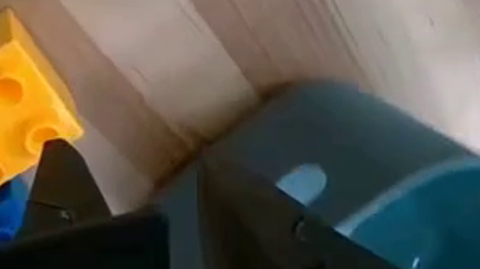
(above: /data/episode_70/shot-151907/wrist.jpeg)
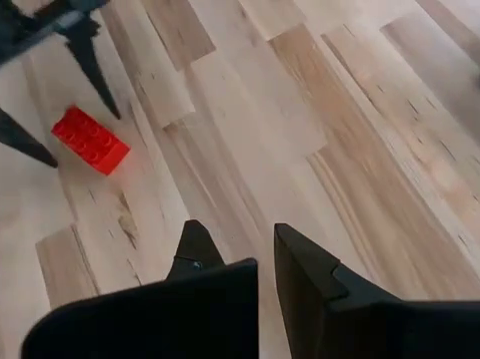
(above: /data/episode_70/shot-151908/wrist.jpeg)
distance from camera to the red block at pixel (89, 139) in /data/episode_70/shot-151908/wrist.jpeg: 27.7 cm.
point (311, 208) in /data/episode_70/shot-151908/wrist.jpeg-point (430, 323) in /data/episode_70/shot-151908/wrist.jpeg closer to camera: Point (430, 323) in /data/episode_70/shot-151908/wrist.jpeg.
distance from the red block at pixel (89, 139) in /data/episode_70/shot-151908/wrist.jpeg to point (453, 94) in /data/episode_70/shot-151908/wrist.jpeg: 30.2 cm.
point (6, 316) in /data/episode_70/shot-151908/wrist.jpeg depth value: 26.5 cm.
